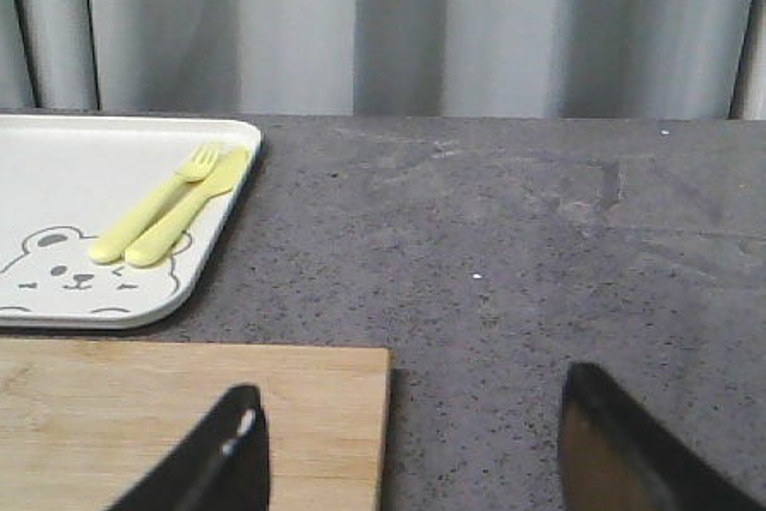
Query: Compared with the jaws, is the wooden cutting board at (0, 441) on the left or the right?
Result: left
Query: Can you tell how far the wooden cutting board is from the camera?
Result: about 35.8 cm
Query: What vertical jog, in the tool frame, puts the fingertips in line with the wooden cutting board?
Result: 14.7 cm down
